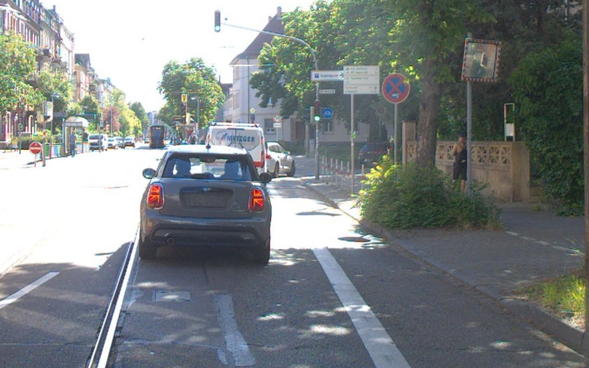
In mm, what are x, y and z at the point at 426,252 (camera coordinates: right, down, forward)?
(1965, 962, 14326)

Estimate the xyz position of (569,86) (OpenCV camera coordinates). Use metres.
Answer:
(5.50, -1.88, 19.22)

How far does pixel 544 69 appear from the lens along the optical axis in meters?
19.5

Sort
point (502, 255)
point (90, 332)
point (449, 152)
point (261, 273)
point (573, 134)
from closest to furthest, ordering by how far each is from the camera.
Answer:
point (90, 332) < point (261, 273) < point (502, 255) < point (573, 134) < point (449, 152)

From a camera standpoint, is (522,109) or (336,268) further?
(522,109)

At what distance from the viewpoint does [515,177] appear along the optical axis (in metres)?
23.2

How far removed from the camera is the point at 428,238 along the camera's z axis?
635 inches

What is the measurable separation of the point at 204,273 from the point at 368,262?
8.92ft

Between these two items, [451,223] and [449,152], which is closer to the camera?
[451,223]

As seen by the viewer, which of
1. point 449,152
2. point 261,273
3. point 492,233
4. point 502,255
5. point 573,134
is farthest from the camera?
point 449,152

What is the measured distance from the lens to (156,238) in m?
11.5

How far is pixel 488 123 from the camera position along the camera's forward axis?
1111 inches

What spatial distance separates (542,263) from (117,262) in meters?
5.48

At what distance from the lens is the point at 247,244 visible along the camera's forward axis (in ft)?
37.8

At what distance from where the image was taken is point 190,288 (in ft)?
32.0

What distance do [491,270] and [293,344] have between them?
5.31 meters

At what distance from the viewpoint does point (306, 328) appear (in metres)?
7.99

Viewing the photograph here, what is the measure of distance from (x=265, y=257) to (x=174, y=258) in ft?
3.86

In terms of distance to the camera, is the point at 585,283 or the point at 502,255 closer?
the point at 585,283

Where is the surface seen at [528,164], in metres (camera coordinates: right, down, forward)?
(5.61, -0.46, 23.07)

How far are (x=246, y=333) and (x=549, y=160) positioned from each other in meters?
13.5

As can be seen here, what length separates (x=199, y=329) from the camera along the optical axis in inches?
304

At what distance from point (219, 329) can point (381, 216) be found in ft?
35.0
